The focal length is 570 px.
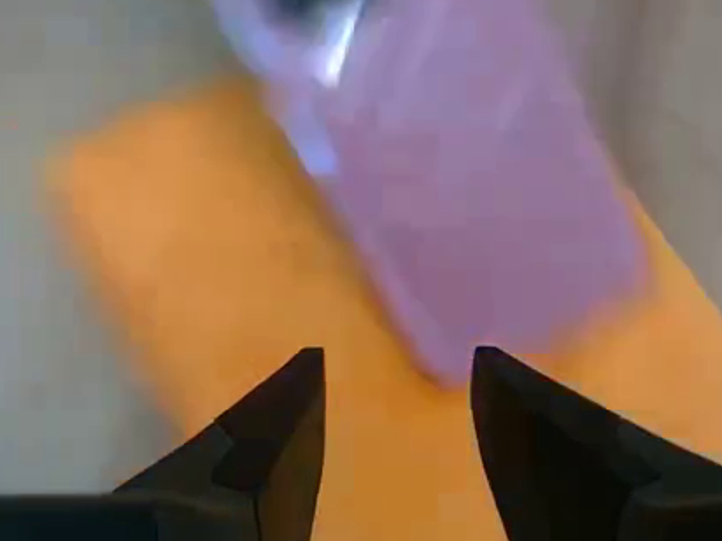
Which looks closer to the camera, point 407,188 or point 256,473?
point 256,473

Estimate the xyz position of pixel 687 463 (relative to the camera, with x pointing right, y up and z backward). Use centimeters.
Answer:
(3.7, -2.2, -6.3)

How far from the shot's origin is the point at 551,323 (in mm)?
182

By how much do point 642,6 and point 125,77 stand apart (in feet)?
0.62

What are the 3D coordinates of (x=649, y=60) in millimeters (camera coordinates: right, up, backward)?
(107, 78, -213)

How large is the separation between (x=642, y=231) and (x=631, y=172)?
0.02 meters

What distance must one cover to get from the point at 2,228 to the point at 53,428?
2.38 inches

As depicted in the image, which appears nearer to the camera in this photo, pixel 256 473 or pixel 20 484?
pixel 256 473

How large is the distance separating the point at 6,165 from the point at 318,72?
99mm

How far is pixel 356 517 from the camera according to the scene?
165 millimetres

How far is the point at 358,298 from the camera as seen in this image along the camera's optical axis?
0.17 metres

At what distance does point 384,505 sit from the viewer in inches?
6.57

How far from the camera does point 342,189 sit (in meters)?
0.18

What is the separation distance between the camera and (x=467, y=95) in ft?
0.61

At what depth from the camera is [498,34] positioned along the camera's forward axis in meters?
0.19

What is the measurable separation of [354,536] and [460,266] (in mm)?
87

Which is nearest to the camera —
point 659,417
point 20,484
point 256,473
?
point 256,473

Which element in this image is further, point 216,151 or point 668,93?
point 668,93

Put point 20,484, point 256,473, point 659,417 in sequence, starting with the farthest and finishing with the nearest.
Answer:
point 659,417
point 20,484
point 256,473

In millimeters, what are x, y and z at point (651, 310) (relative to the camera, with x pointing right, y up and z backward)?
(96, -13, -189)

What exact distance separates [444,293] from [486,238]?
2.3cm

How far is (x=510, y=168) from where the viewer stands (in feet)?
0.61

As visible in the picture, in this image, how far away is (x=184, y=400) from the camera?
162mm
